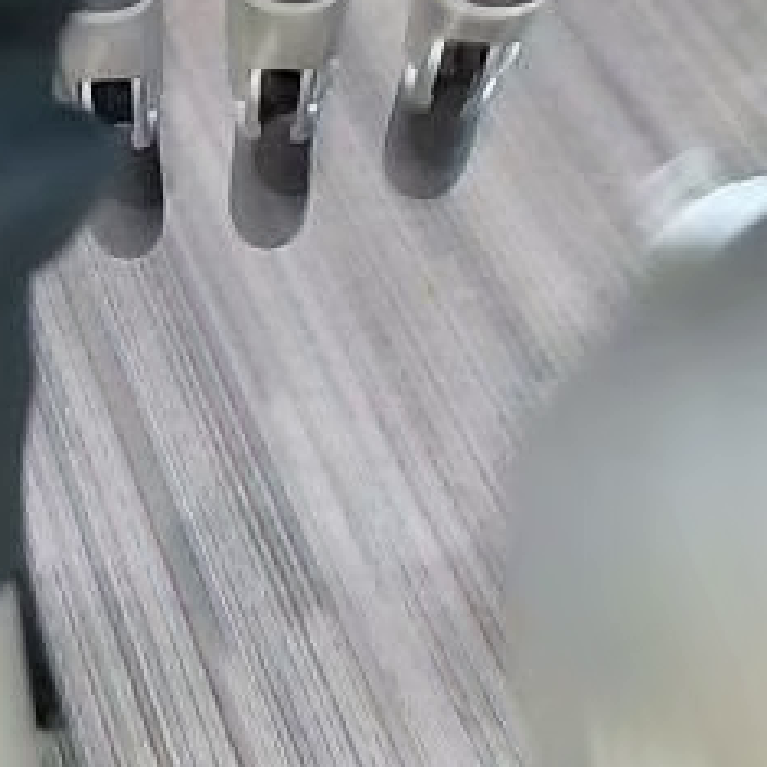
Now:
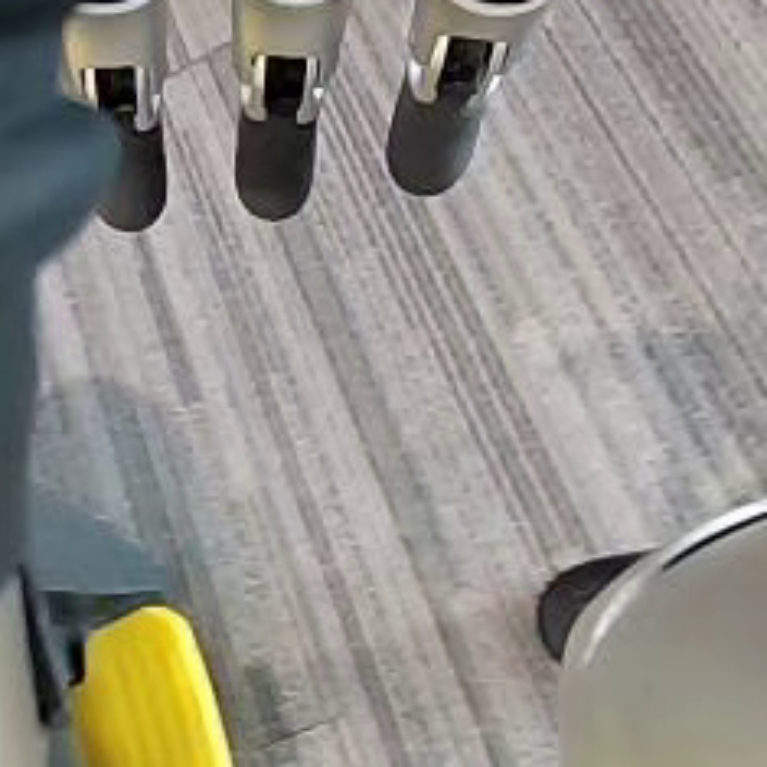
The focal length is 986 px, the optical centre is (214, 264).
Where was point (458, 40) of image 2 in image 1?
on the gripper
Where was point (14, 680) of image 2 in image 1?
on the gripper
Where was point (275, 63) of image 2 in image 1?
on the gripper
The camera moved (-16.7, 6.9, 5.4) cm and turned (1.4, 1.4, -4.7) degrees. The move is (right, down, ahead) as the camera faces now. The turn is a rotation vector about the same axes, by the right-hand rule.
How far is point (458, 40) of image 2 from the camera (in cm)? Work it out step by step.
In image 1: it moves with the camera, so can't triangulate
Depth by eye ≈ 14.5 cm
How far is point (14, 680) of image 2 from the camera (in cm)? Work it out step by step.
In image 1: it moves with the camera, so can't triangulate
Depth by eye ≈ 6.9 cm
